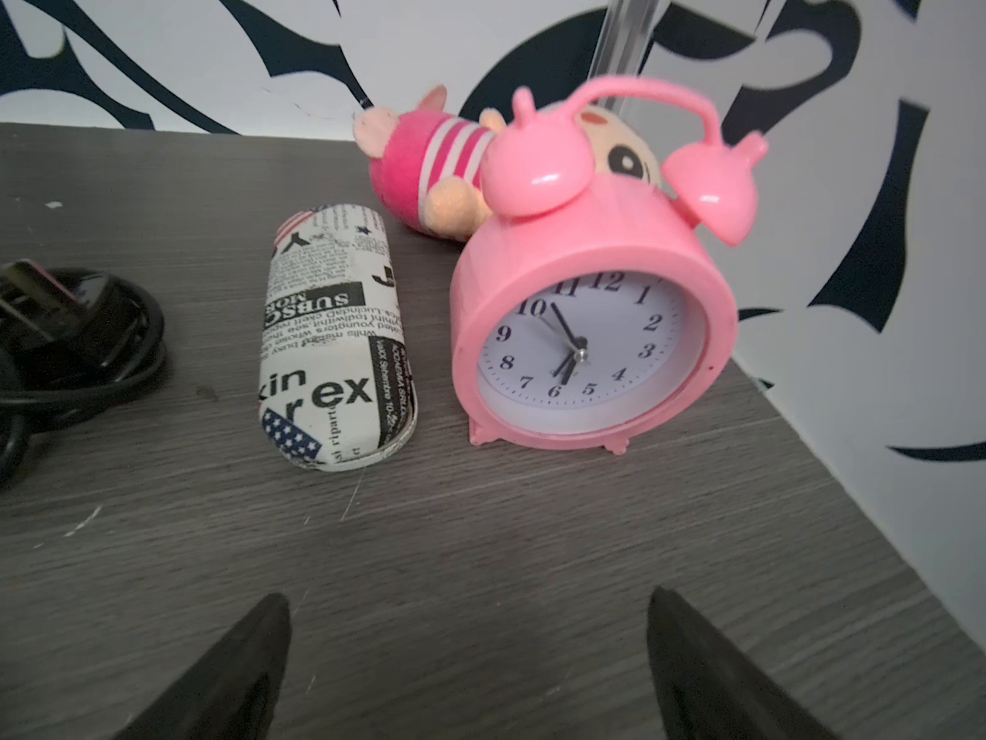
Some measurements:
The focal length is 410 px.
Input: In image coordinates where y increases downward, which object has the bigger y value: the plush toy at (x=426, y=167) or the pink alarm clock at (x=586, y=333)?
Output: the pink alarm clock
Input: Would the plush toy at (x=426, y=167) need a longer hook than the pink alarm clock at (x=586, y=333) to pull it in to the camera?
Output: yes
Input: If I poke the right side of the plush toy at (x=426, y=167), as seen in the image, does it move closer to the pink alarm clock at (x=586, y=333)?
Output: no
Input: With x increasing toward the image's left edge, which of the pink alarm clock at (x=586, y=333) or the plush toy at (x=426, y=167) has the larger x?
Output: the plush toy
